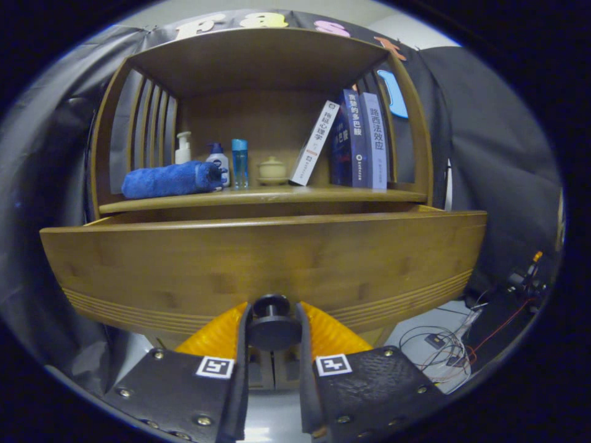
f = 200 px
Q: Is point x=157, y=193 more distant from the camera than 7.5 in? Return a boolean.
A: True
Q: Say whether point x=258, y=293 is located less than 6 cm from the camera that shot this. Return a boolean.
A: False
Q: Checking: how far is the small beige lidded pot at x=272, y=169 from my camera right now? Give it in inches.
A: The depth is 19.1 in.
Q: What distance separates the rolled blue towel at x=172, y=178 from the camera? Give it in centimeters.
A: 27.2 cm, roughly.
